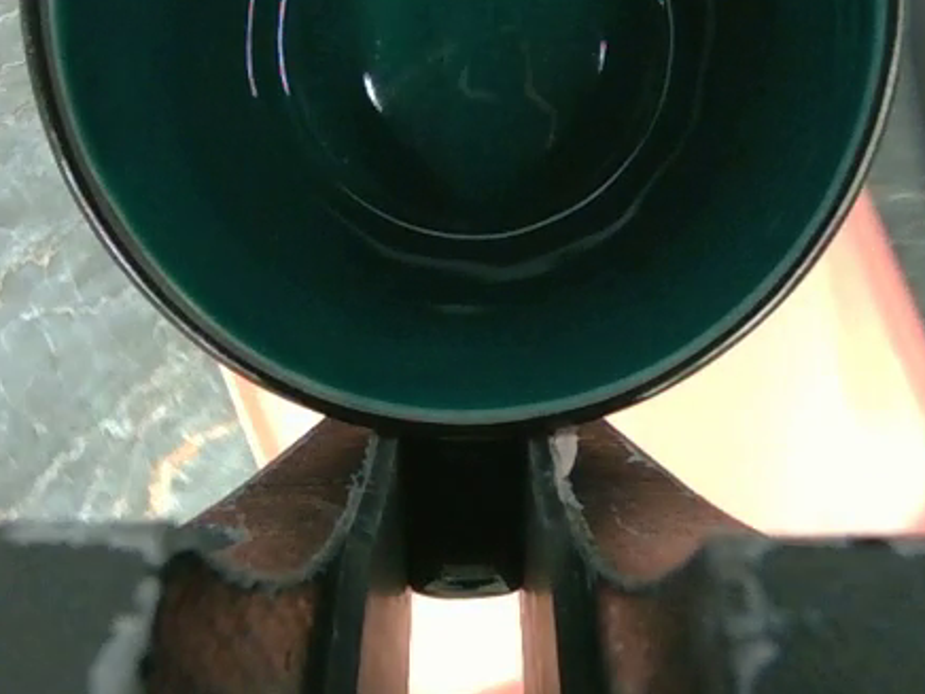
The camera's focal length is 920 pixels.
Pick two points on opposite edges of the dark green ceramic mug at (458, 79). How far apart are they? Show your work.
Actual size ≈ 8.4 cm
Edges: (35, 79), (892, 79)
Apparent size = 892 - 35 = 857 px
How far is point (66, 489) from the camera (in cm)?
34.2
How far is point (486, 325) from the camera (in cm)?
11.2
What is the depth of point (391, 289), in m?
0.12
